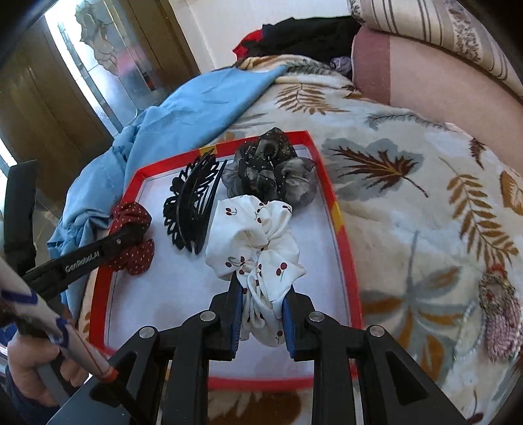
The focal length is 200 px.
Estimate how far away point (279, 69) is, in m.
0.391
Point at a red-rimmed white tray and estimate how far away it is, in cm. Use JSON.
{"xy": [178, 286], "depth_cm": 17.6}
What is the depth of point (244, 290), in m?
0.101
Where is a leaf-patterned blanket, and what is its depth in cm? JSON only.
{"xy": [384, 167], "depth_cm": 20.8}
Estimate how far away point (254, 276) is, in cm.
10.3
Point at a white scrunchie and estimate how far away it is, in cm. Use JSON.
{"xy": [251, 241], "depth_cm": 10.9}
